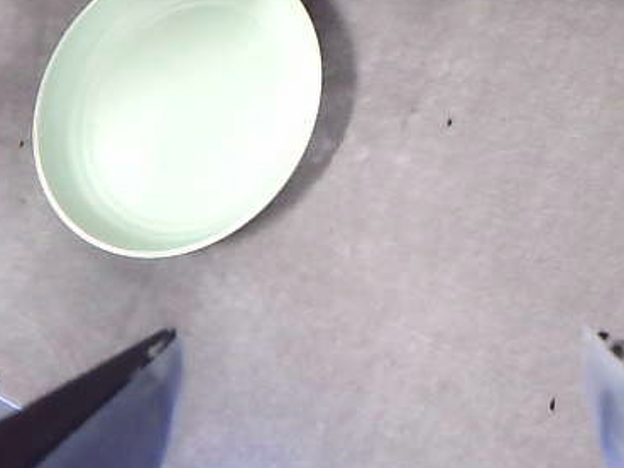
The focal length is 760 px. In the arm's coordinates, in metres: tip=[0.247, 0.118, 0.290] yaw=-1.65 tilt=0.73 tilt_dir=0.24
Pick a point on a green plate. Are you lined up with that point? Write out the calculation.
Green plate: at (178, 95)
Spot straight below the gripper: (541, 418)
Gap right in the image ≈ -0.222 m
Gap up in the image ≈ 0.202 m
Image right, in the arm's axes = (cos(yaw), sin(yaw)) = (cos(-1.65), sin(-1.65)) = (-0.079, -0.997)
Image up, in the arm's axes = (-sin(yaw), cos(yaw)) = (0.997, -0.079)
Move = gap right * image right + gap up * image up = -0.222 * (-0.079, -0.997) + 0.202 * (0.997, -0.079) = (0.219, 0.205) m
Goal = tip + move = (0.247, 0.118) + (0.219, 0.205) = (0.466, 0.323) m
Distance to move = sqrt(0.219^2 + 0.205^2) = 0.300 m
Lined up (within 0.02 m)? 0.300 >= 0.02, so no
